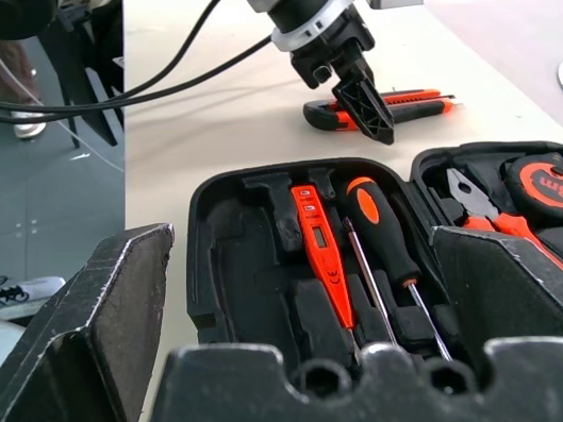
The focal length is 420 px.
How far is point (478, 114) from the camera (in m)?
0.385
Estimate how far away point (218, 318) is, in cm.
20.3
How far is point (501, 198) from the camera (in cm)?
28.0
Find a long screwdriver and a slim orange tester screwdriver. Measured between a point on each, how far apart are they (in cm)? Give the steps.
Long screwdriver: at (373, 216), depth ≈ 25.9 cm
Slim orange tester screwdriver: at (318, 238), depth ≈ 25.0 cm
Offset in the image plane ≈ 3.7 cm
Depth offset = 25.9 - 25.0 = 0.9 cm
Distance = sqrt(offset in the image plane^2 + depth offset^2) = sqrt(3.7^2 + 0.9^2) = 3.8 cm
